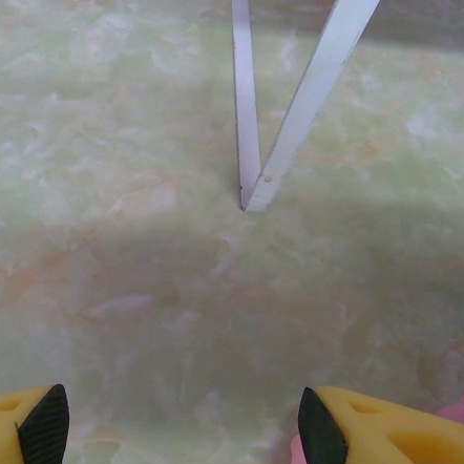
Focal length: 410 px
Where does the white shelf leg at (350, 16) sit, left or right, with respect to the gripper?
Right.
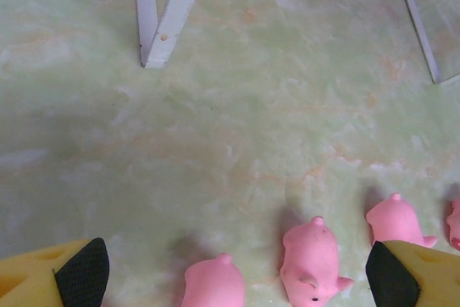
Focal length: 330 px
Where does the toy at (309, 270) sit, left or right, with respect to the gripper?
Right.
